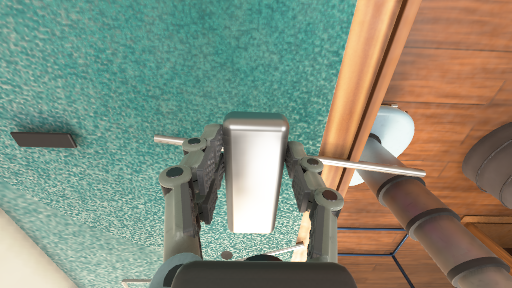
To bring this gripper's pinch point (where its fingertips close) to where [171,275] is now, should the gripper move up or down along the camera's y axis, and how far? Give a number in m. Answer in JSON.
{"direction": "down", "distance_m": 0.028}

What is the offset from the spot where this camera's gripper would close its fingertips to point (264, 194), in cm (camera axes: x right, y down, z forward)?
(0.8, 3.6, 1.5)

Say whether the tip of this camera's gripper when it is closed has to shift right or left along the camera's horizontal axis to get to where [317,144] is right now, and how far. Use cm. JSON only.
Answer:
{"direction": "right", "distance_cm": 11.9}

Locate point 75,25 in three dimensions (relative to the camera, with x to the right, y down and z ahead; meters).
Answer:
(-0.247, -0.162, 0.252)

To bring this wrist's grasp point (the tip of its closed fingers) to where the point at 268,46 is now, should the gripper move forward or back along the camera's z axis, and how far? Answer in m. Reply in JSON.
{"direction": "forward", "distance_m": 0.122}

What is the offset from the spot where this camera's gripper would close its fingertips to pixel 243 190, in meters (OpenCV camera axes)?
(-0.010, 0.031, 0.012)

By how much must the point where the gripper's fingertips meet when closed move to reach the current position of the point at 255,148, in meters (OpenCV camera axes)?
(0.001, -0.005, -0.010)

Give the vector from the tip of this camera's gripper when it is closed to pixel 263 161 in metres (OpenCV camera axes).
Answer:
(0.007, 0.005, -0.004)

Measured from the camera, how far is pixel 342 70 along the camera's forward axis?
296 millimetres

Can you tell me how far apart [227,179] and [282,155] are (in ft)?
0.17

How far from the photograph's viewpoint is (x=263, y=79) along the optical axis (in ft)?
0.95

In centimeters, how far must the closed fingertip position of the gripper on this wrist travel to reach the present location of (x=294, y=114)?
19.8

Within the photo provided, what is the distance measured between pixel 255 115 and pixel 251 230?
12.0 centimetres

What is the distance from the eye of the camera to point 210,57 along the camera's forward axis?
0.27m

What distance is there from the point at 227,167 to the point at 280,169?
0.139ft

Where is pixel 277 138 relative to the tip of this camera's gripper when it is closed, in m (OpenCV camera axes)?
(0.016, -0.012, -0.014)

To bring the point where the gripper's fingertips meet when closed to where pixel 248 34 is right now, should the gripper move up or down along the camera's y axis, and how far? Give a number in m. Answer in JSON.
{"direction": "up", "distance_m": 0.163}

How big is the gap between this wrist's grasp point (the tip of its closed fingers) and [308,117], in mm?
209

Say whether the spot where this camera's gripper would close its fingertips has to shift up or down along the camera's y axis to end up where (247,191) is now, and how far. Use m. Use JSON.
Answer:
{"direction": "down", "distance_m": 0.032}

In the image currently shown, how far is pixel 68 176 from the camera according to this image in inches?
15.22
